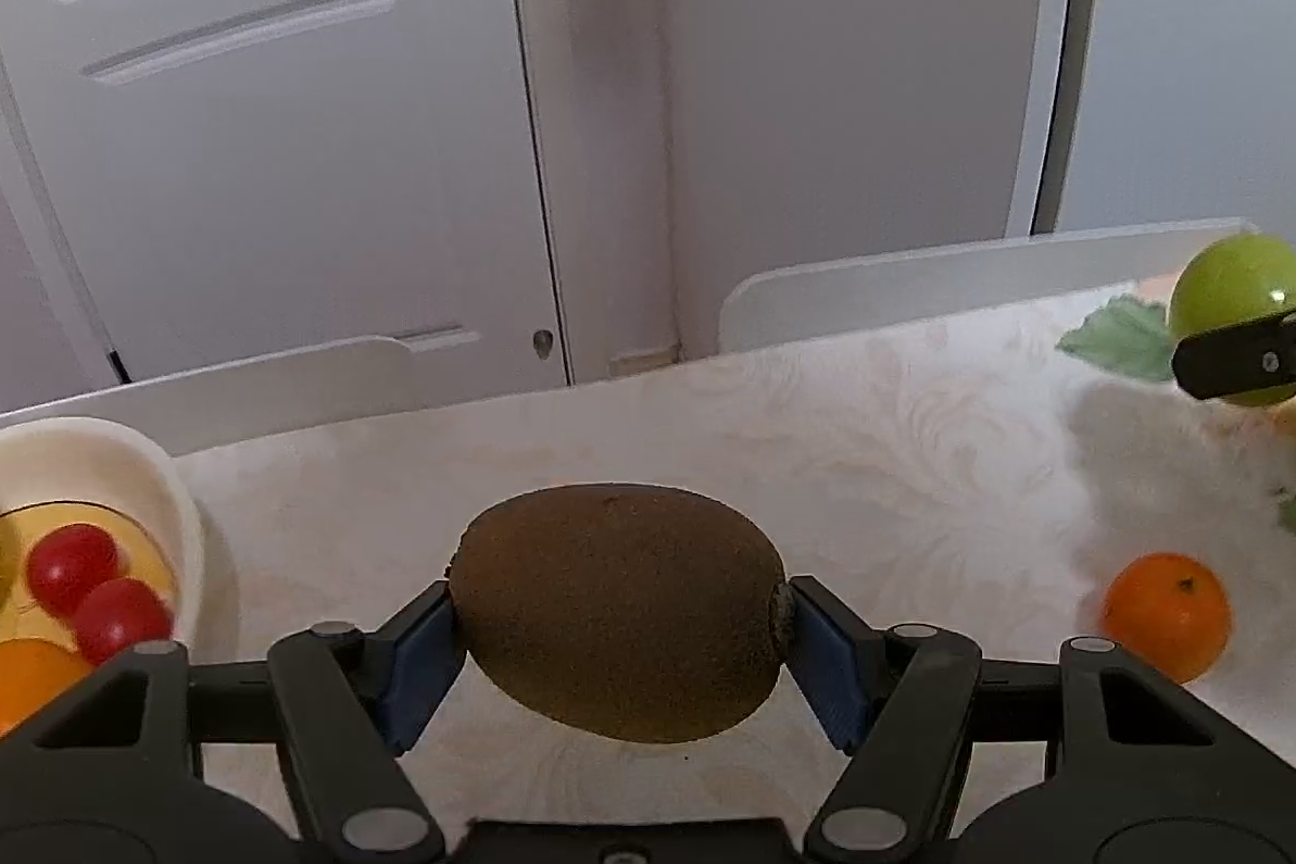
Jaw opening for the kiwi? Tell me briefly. Around 5.7 cm, I'd say.
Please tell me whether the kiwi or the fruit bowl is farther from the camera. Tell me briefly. Looks like the fruit bowl.
